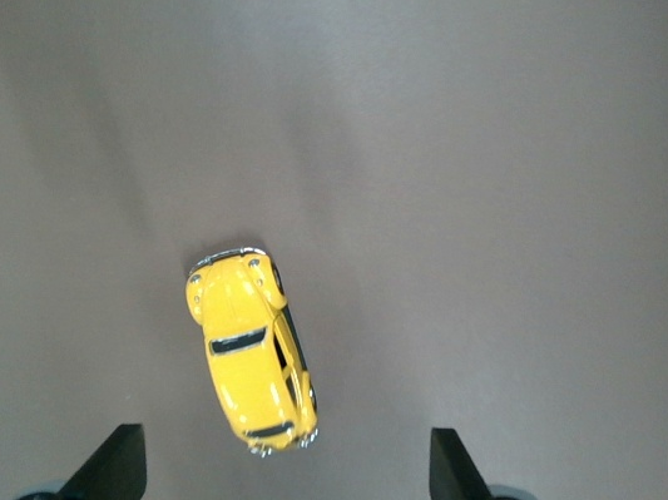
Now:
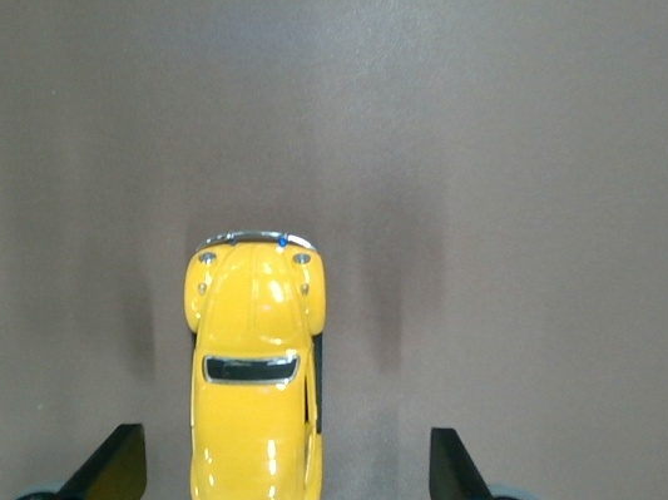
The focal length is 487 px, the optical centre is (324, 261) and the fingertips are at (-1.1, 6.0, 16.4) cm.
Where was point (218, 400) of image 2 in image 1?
[224, 365]
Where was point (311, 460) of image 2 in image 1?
[299, 389]
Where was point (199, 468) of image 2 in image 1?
[228, 409]
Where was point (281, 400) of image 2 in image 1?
[262, 356]
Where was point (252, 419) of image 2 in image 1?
[248, 372]
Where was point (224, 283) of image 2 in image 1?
[209, 292]
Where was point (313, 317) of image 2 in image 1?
[272, 298]
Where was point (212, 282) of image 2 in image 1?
[202, 293]
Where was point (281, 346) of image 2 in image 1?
[253, 323]
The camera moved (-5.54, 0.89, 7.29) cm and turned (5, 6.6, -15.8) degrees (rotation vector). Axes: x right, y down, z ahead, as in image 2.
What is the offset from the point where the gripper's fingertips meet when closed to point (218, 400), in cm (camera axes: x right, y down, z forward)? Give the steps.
In image 1: (224, 365)
Lens distortion: small
With the camera's turn undone = (224, 365) rotated by (-5, -6.6, 15.8) degrees = (129, 373)
Parallax in x = 129 − 218 = -89 px
Pixels from centre = 129 − 324 = -195 px
Depth = (focal length × move right − pixels from centre × move ahead) / parallax = (487 × (-5.54) − (-195) × 7.29) / (-89) = (-2697.98 − (-1421.55)) / (-89) = -1276.43 / (-89) = 14.3 cm
Right of the camera = (x − centre x) × depth / focal length = (218 − 324) × 14.3 / 487 = -3.1 cm
Down from the camera = (y − centre y) × depth / focal length = (400 − 261) × 14.3 / 487 = 4.1 cm
From the fingertips = (right, down, depth) − fingertips = (-3.1, 4.1, 14.3) − (-1.1, 6.0, 16.4) = (-2.0, -1.9, -2.1) cm
Is that point where the fingertips would close? no
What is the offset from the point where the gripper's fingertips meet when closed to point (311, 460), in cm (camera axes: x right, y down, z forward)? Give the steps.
In image 1: (299, 389)
Lens distortion: small
With the camera's turn undone = (299, 389) rotated by (-5, -6.6, 15.8) degrees = (200, 418)
Parallax in x = 200 − 311 = -111 px
Pixels from centre = 200 − 324 = -124 px
Depth = (focal length × move right − pixels from centre × move ahead) / parallax = (487 × (-5.54) − (-124) × 7.29) / (-111) = (-2697.98 − (-903.96)) / (-111) = -1794.02 / (-111) = 16.2 cm
Right of the camera = (x − centre x) × depth / focal length = (311 − 324) × 16.2 / 487 = -0.4 cm
Down from the camera = (y − centre y) × depth / focal length = (460 − 261) × 16.2 / 487 = 6.6 cm
From the fingertips = (right, down, depth) − fingertips = (-0.4, 6.6, 16.2) − (-1.1, 6.0, 16.4) = (0.7, 0.6, -0.2) cm
Is that point where the fingertips would close? yes
